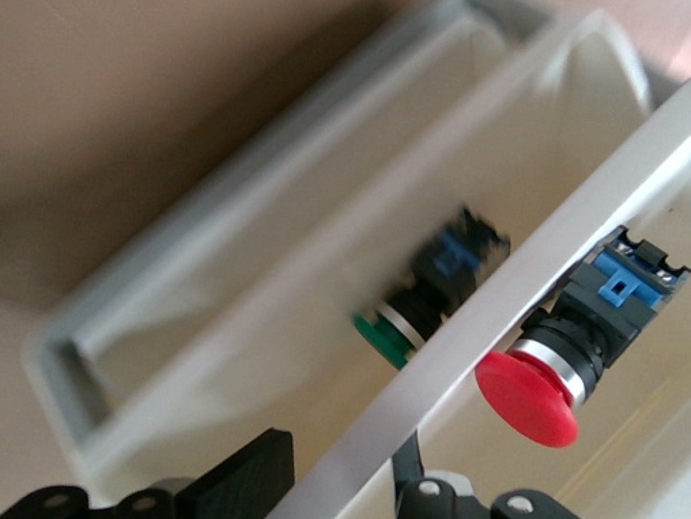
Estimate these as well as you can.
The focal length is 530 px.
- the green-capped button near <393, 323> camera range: 24.4 centimeters.
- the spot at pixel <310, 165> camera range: 23.7 centimeters.
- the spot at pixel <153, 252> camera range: 24.1 centimeters.
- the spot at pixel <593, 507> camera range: 17.9 centimeters.
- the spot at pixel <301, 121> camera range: 24.3 centimeters.
